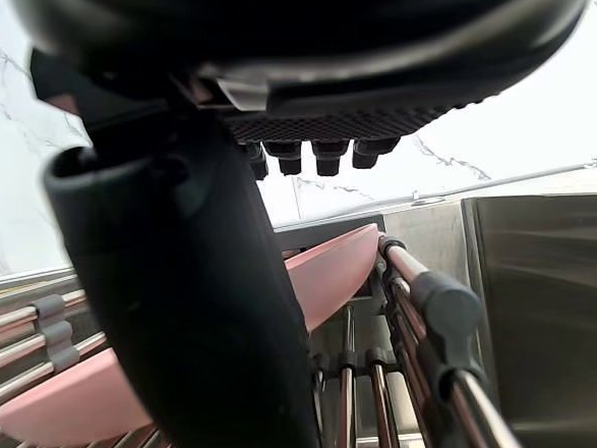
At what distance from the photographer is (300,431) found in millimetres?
74

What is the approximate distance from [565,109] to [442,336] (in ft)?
1.373

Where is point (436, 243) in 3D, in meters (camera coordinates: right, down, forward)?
(0.125, 0.018, 0.271)

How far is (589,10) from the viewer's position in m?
0.326

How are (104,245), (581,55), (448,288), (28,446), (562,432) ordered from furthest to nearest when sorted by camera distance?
(581,55)
(562,432)
(28,446)
(448,288)
(104,245)

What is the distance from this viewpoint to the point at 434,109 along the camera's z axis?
0.216 feet

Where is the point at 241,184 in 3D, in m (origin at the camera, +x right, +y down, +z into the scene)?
(-0.012, -0.008, 0.064)

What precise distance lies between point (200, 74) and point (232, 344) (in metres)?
0.049

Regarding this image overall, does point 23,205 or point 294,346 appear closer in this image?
point 294,346

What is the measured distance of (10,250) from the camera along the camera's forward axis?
474mm

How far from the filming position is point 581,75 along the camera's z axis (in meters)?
0.335

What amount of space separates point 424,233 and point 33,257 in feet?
1.797

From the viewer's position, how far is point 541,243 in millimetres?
187

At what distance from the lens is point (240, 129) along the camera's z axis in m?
0.074

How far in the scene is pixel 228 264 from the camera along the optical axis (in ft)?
0.195

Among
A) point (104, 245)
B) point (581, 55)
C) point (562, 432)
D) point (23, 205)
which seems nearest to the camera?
point (104, 245)

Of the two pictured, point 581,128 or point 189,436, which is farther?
point 581,128

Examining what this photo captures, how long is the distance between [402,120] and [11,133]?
58.8 centimetres

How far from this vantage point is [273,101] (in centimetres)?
6.0

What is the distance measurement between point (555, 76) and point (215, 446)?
18.55 inches

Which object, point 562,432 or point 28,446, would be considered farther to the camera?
point 562,432

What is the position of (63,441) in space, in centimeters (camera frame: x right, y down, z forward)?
(-7.9, 7.3, 10.5)

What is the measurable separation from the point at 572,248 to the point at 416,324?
147mm
